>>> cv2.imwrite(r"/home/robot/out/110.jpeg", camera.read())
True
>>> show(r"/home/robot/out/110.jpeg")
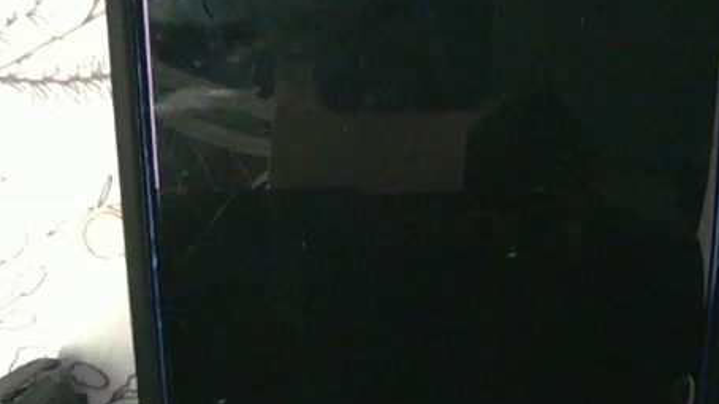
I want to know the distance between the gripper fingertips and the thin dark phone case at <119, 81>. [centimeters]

Around 6 cm.

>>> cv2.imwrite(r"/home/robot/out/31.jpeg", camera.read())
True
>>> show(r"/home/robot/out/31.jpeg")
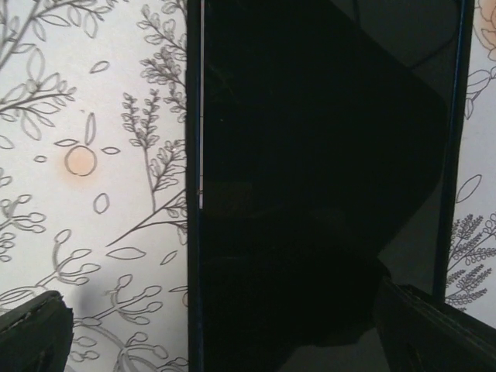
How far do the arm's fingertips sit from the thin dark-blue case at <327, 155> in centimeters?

Around 5 cm.

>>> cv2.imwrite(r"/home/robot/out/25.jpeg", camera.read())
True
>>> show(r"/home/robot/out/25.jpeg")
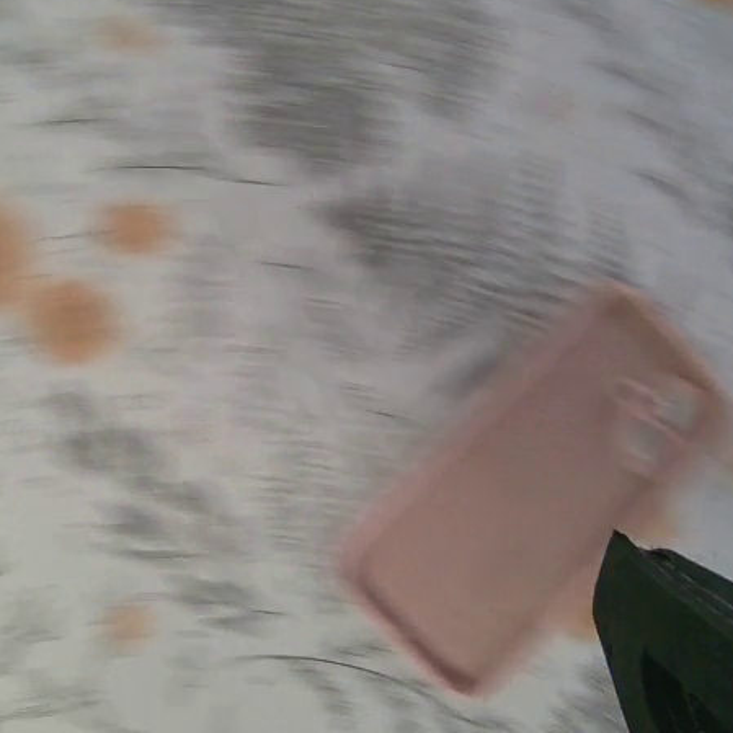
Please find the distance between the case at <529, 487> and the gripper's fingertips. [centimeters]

Around 19 cm.

